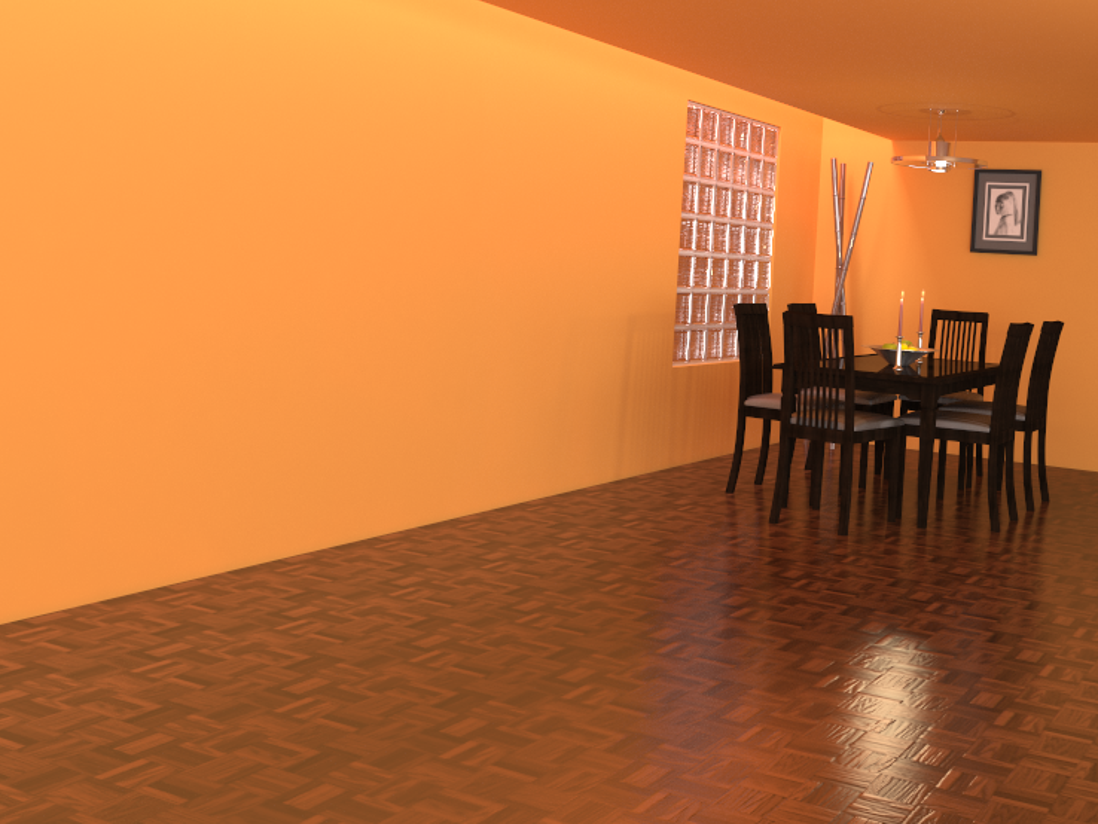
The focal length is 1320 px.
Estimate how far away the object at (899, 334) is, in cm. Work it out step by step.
Endpoints: (902, 293), (898, 367)
True size ≈ 30.4 cm
Apparent size = sqrt((902 - 898)^2 + (367 - 293)^2) = 74 px
Distance from the camera = focal length * true size / apparent size = 1320 * 30.4 / 74 = 542.3 cm
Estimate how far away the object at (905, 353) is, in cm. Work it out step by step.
Endpoints: (865, 348), (933, 355)
True size ≈ 29.5 cm
Apparent size = sqrt((933 - 865)^2 + (355 - 348)^2) = 68 px
Distance from the camera = focal length * true size / apparent size = 1320 * 29.5 / 68 = 572.6 cm
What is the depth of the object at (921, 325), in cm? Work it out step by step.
Endpoints: (921, 290), (920, 346)
True size ≈ 25.0 cm
Apparent size = sqrt((921 - 920)^2 + (346 - 290)^2) = 56 px
Distance from the camera = focal length * true size / apparent size = 1320 * 25.0 / 56 = 589.3 cm
